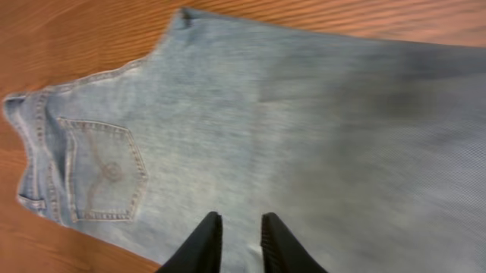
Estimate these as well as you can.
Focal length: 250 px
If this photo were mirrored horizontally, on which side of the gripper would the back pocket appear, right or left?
right
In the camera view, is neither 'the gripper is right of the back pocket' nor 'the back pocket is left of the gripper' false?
yes
